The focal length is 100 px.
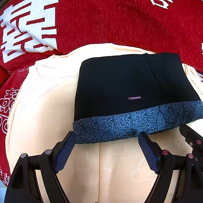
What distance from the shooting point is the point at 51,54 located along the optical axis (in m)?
0.31

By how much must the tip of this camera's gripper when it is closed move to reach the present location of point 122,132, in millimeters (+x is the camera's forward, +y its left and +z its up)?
(-5, -21, 0)

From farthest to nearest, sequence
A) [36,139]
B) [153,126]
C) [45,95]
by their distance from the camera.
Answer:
1. [45,95]
2. [36,139]
3. [153,126]

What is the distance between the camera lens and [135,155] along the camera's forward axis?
0.486 feet

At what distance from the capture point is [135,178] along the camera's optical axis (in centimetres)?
12.5

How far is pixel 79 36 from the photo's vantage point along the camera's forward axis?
0.26 metres

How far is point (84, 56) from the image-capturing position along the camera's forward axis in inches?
11.01

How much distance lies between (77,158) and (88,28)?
1.143 ft

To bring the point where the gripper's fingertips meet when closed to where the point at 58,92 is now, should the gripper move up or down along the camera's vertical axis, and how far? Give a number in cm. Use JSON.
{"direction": "up", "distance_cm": 6.6}

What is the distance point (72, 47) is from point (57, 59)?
6.9 cm

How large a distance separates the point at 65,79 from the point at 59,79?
0.02m

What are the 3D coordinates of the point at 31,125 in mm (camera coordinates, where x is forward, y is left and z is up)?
(183, 171, -54)

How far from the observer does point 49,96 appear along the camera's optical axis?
0.22 metres

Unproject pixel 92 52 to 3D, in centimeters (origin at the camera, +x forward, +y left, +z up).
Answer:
(28.1, 3.0, 15.7)

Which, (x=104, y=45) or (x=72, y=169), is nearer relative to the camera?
(x=72, y=169)

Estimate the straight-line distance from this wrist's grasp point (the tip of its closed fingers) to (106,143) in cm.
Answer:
5.0

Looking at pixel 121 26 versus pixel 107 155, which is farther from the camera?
pixel 121 26

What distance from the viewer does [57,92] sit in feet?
0.75

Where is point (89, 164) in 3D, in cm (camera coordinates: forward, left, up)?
(14.4, 2.4, -11.2)

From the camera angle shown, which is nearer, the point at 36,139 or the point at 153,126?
the point at 153,126

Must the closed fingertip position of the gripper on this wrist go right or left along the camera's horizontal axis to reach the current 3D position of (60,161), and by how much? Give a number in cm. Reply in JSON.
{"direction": "left", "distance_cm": 4.5}

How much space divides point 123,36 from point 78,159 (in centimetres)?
35.4

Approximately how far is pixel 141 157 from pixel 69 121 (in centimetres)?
16.0

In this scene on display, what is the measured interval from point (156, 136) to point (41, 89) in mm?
310

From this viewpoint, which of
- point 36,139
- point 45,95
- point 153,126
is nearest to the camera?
point 153,126

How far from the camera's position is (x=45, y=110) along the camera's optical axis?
20.5 cm

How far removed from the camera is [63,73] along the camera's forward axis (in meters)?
0.26
